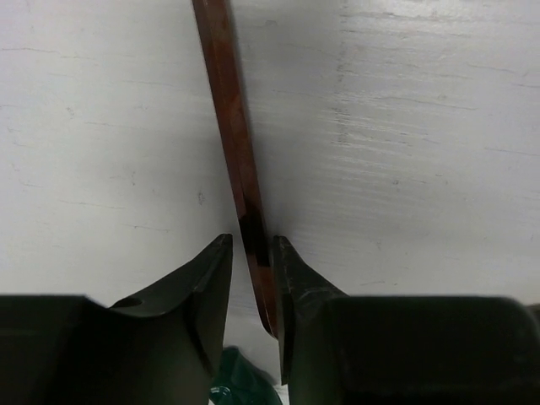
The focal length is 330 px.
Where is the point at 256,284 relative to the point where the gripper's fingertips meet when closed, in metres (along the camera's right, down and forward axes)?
(0.002, 0.022, 0.011)

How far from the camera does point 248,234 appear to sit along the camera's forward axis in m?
0.144

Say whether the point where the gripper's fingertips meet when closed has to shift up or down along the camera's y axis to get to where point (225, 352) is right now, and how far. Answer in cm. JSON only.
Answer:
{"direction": "down", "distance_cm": 6.8}

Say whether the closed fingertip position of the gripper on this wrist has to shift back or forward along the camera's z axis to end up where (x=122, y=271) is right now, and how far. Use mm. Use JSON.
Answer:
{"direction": "forward", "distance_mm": 20}

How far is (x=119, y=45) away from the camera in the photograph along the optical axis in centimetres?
11.3

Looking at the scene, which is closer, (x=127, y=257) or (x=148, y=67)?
(x=148, y=67)

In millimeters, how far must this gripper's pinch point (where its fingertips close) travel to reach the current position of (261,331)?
62

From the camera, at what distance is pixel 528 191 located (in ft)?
0.405

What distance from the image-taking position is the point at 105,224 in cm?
15.5

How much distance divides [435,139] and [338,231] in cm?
5.2

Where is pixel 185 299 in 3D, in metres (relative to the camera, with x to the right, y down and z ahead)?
(-0.018, 0.022, 0.078)

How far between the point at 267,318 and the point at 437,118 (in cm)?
12.1

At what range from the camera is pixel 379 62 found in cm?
10.7

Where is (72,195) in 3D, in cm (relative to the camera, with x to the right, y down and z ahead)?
(-8.6, -0.5, 14.8)

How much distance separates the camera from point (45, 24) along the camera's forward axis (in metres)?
0.112

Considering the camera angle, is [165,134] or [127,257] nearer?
[165,134]

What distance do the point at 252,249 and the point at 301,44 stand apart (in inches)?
3.32

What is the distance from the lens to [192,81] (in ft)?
0.383

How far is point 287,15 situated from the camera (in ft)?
0.338

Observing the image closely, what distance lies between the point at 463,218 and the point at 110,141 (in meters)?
0.145

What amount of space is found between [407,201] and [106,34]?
12.6 centimetres

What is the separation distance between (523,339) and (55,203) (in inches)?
6.75

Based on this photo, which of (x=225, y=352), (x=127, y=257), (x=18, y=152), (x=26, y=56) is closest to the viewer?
(x=26, y=56)

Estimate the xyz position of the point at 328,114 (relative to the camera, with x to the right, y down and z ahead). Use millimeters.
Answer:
(23, -32, 117)

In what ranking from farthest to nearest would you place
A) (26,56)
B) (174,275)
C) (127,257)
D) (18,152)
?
(127,257) > (18,152) > (26,56) > (174,275)

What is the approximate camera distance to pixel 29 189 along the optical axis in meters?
0.149
